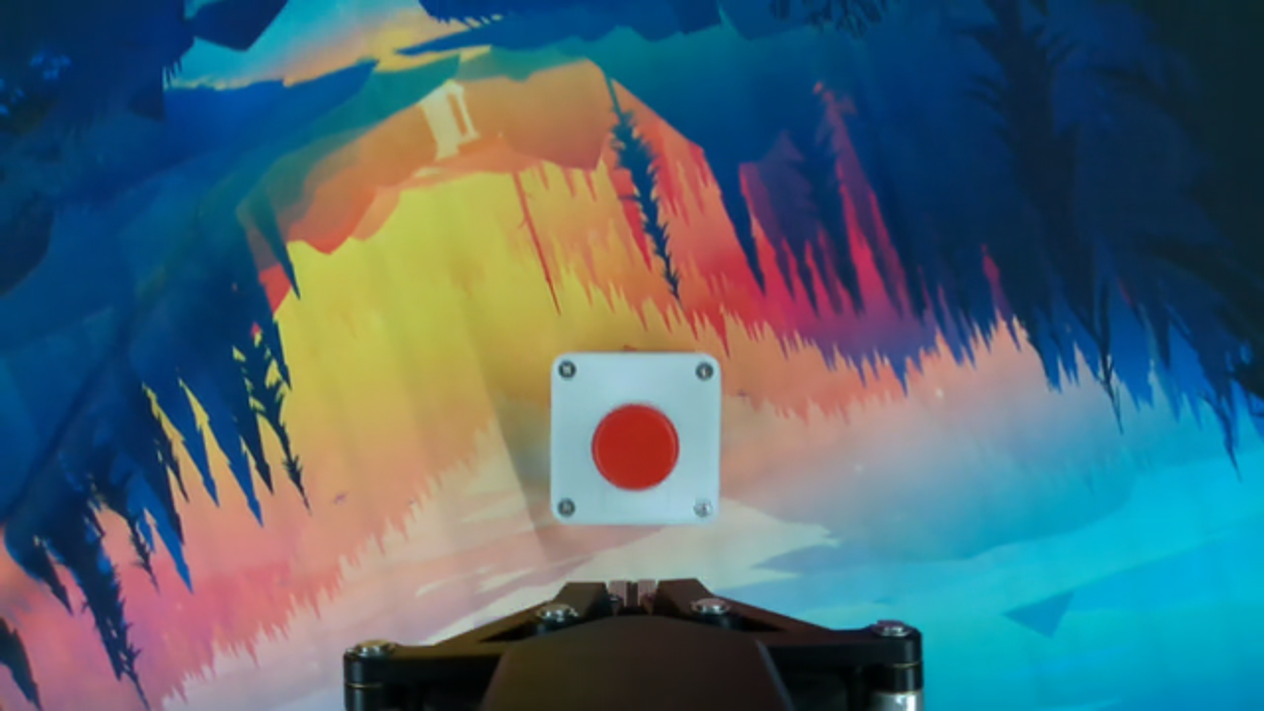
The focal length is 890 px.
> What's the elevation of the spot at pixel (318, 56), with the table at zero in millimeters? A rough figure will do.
0 mm
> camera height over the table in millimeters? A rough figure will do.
438 mm
